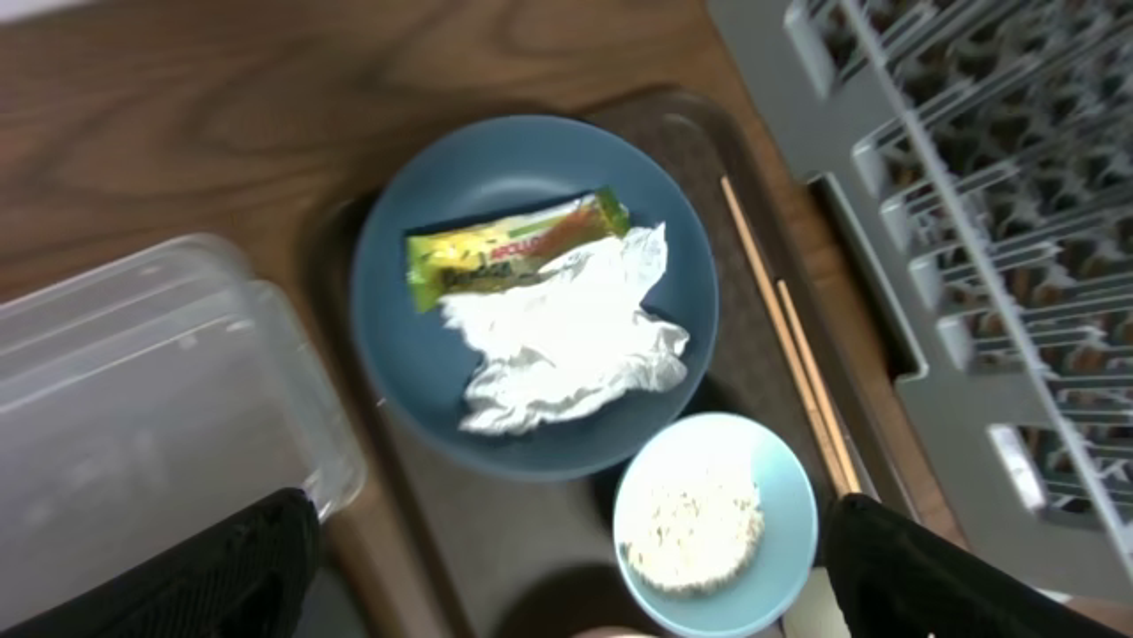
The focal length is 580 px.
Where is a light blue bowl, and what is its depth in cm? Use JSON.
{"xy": [710, 436], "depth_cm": 33.9}
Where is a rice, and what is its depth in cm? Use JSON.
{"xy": [694, 530], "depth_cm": 34.5}
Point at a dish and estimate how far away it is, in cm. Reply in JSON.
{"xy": [521, 162], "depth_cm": 34.9}
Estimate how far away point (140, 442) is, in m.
0.311
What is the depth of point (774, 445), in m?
0.331
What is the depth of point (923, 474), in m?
0.399
